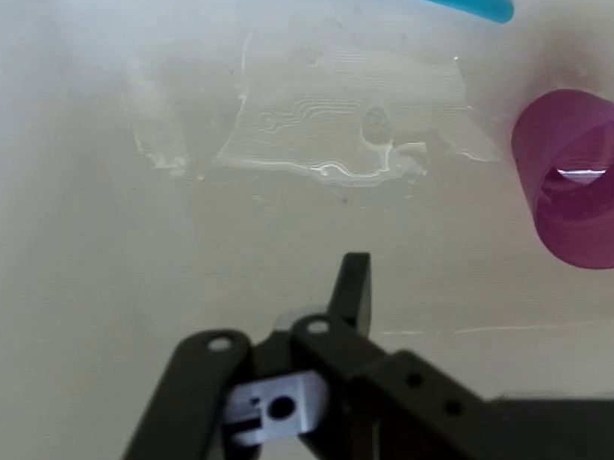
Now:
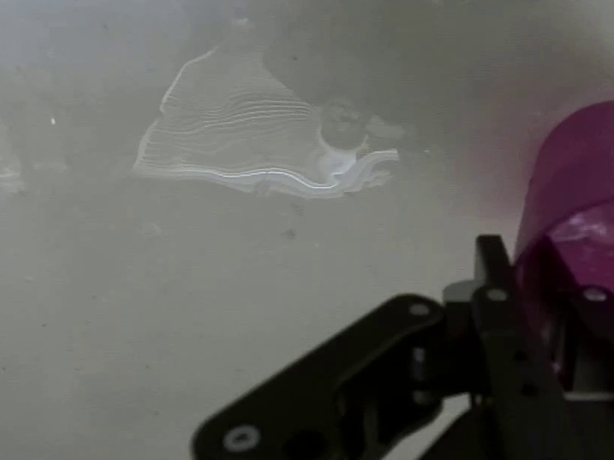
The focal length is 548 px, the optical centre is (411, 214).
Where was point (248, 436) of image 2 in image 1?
on the gripper
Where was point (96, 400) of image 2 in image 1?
[220, 325]
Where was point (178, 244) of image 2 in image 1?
[274, 213]
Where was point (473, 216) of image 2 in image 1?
[472, 188]
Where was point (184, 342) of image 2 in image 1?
[277, 282]
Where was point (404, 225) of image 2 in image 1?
[423, 196]
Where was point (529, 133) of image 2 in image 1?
[506, 129]
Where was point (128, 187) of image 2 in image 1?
[243, 176]
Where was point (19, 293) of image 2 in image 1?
[174, 249]
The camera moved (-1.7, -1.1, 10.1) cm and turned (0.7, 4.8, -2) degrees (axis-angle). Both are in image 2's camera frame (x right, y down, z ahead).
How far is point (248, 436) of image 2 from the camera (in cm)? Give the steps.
In image 1: it moves with the camera, so can't triangulate
Depth by eye ~ 8.4 cm
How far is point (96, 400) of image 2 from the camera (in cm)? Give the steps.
In image 1: (220, 325)
Lens distortion: small
Corrected for the turn = (220, 325) rotated by (-0.7, -4.8, 2) degrees = (162, 328)
Shift in y = 328 - 400 = -72 px
Pixels from centre = 328 - 214 = 114 px
Depth = (focal length * move down - pixels from centre * move ahead) / shift = (548 * (-1.1) - 114 * 10.1) / (-72) = (-602.8 - 1151.4) / (-72) = -1754.2 / (-72) = 24.4 cm
